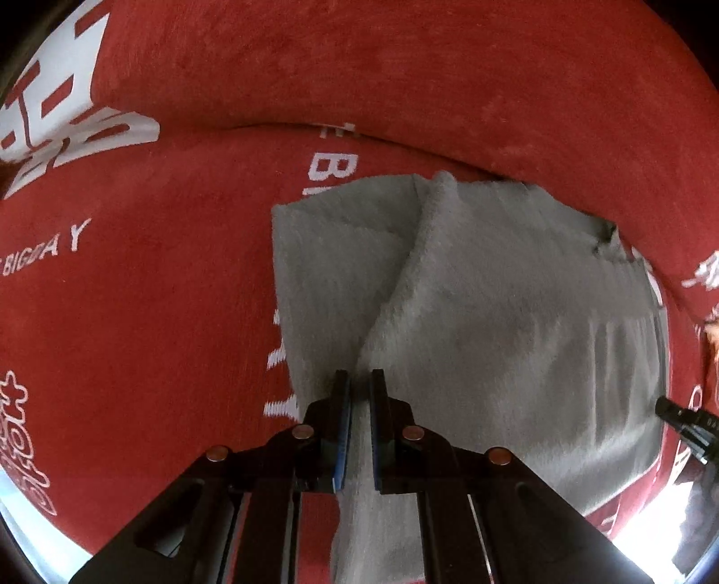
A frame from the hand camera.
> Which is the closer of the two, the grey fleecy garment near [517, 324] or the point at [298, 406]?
the point at [298, 406]
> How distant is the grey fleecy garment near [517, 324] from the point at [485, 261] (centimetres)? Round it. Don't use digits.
five centimetres
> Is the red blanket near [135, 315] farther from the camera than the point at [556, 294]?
no
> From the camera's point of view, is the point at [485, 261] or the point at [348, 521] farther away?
the point at [485, 261]
